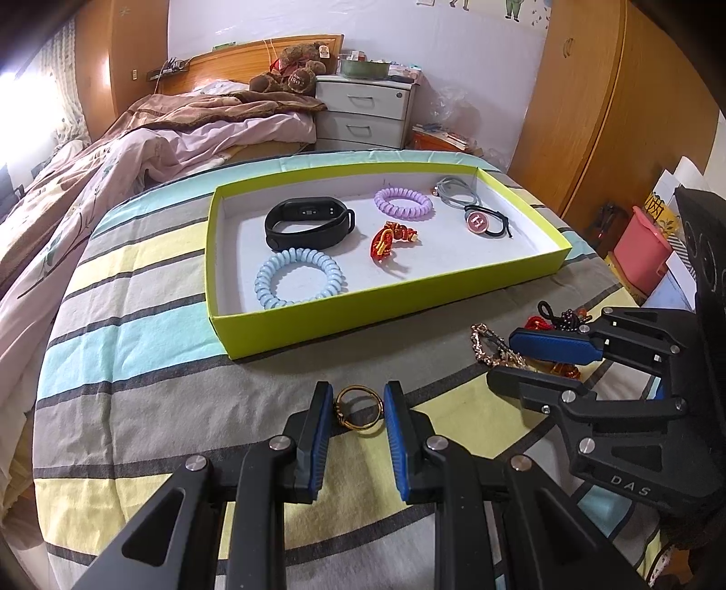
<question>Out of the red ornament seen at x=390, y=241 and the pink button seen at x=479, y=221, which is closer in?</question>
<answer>the red ornament</answer>
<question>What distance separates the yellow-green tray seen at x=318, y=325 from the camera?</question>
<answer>5.4in</answer>
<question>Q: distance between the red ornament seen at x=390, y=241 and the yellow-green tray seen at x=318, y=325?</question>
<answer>3.6in</answer>
